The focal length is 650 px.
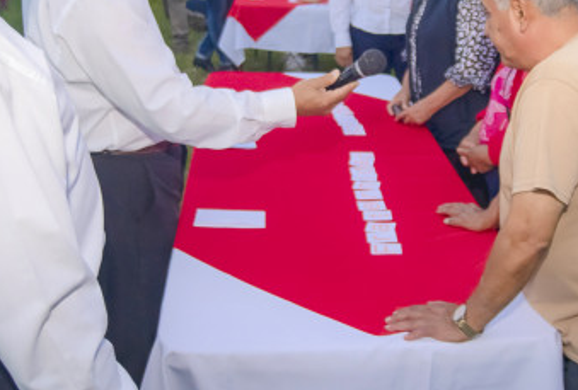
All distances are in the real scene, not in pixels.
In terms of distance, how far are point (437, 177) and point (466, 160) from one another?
184 millimetres

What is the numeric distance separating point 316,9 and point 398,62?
151cm

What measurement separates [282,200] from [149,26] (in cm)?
65

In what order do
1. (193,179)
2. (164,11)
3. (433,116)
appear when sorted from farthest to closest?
(164,11), (433,116), (193,179)

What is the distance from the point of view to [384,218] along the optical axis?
1914 millimetres

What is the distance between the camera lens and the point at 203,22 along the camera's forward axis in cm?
873

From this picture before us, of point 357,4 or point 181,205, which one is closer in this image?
point 181,205

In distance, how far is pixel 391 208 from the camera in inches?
77.8

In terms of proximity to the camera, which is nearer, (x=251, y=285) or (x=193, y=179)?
(x=251, y=285)

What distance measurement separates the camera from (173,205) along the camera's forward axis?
207 cm

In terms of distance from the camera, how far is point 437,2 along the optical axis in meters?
2.75

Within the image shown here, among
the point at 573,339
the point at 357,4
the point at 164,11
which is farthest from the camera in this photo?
the point at 164,11

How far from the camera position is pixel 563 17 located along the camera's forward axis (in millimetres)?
1371

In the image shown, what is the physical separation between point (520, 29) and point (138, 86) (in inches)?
37.9

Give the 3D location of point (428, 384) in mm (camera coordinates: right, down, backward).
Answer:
(301, 397, -1414)

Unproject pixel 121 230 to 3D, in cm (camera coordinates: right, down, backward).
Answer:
(-47, 9, -196)

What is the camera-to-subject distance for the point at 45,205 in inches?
37.0

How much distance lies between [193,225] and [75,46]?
575mm

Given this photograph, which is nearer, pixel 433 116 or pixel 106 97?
pixel 106 97

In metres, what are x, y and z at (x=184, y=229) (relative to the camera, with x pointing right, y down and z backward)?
(-0.28, 0.09, -1.88)

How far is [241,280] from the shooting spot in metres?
1.62

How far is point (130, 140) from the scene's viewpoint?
6.50ft

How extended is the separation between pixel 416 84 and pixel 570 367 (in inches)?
62.9
